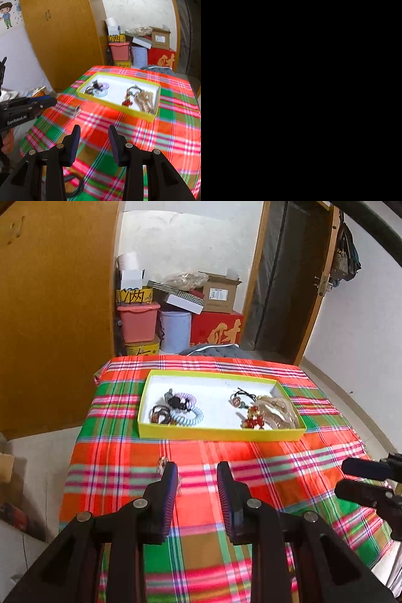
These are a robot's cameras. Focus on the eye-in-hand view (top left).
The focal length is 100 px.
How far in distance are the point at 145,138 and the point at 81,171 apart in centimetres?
17.2

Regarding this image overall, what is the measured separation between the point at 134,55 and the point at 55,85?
1093mm

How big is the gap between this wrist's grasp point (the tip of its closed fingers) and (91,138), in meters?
0.122

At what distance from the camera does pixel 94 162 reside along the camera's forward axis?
186 mm

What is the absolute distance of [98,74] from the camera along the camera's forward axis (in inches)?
16.84

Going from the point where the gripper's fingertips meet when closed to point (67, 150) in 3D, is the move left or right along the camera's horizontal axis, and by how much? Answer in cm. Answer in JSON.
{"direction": "left", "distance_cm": 2.0}

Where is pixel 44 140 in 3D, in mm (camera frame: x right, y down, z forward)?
(-176, 124, 242)

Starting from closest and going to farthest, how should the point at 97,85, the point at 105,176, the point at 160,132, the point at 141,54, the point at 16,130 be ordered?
the point at 105,176 → the point at 160,132 → the point at 97,85 → the point at 16,130 → the point at 141,54

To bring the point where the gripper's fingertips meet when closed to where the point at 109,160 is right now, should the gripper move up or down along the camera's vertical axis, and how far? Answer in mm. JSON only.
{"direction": "down", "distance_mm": 94}

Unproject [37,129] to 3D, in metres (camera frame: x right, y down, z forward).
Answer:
(-0.224, 0.102, 0.276)

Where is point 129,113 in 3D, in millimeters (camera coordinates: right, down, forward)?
(83, 36, 263)

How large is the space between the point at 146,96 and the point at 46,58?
1095mm

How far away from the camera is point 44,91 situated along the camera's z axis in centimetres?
90.6

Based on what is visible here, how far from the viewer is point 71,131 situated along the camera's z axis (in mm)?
259

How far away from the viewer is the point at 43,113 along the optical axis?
1.078ft

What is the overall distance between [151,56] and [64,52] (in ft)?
3.187

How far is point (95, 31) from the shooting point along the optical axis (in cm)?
61.5

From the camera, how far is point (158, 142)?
0.623ft

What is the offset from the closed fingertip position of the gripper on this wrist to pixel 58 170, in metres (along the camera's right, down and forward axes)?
(-0.020, 0.007, -0.081)

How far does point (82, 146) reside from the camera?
22.1 centimetres

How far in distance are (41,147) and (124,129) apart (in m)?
0.251

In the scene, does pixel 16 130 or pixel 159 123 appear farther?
pixel 16 130

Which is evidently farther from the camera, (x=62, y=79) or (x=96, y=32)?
(x=62, y=79)

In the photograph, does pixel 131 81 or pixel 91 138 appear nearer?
pixel 91 138

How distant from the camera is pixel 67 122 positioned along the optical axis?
11.18 inches

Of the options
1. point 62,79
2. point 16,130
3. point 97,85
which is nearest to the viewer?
point 97,85

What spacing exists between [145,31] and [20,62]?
1388 mm
